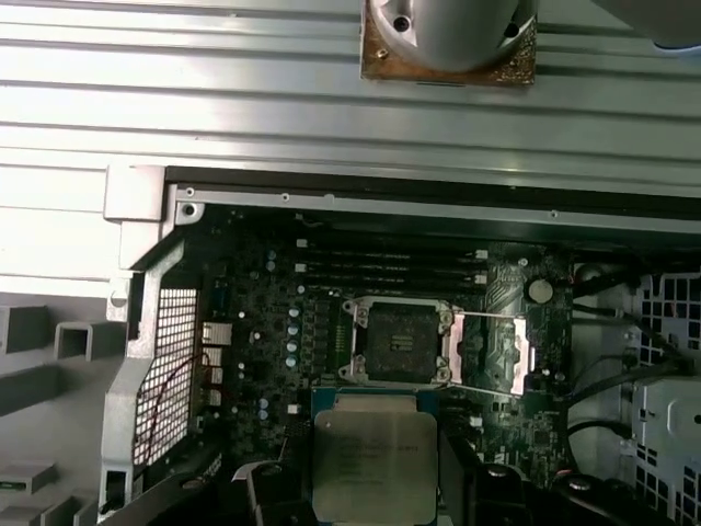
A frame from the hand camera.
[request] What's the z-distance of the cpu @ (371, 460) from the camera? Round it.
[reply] roughly 15 centimetres
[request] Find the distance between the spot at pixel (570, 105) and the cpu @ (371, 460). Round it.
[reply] roughly 38 centimetres
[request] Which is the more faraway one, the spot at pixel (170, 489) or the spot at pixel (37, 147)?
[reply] the spot at pixel (37, 147)
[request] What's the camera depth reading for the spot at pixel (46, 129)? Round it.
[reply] roughly 40 centimetres
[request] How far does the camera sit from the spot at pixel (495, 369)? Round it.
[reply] roughly 36 centimetres
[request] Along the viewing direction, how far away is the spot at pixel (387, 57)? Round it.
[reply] roughly 39 centimetres
